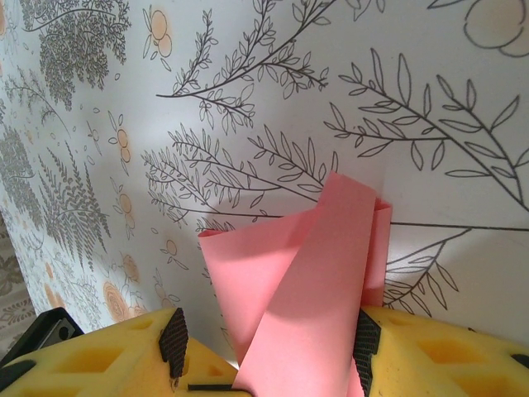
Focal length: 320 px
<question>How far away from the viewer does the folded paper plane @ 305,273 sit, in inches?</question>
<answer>3.3</answer>
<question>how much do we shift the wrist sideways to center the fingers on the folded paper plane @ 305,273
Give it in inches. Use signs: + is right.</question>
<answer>+0.3</answer>
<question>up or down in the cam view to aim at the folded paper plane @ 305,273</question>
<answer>up</answer>
